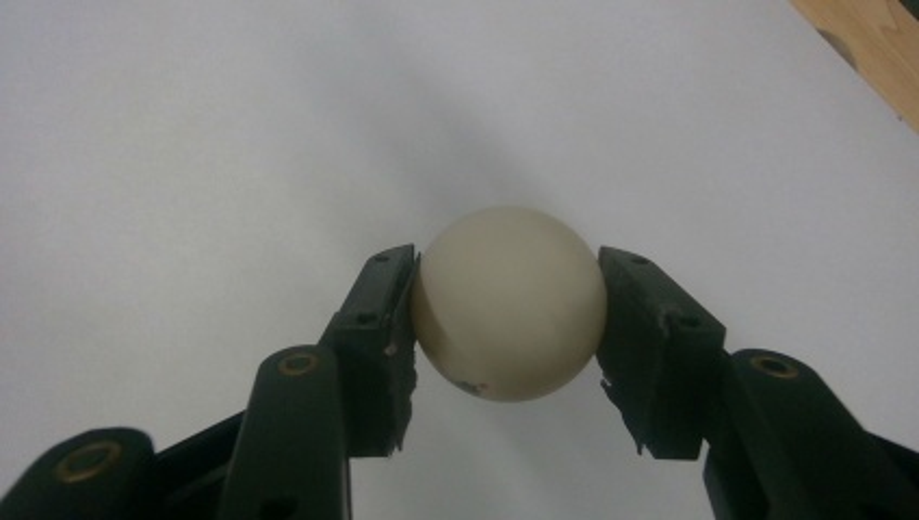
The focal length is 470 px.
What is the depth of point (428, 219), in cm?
21.6
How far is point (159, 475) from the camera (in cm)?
6.0
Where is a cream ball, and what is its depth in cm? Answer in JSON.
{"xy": [506, 302], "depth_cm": 8.6}
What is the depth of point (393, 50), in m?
0.227
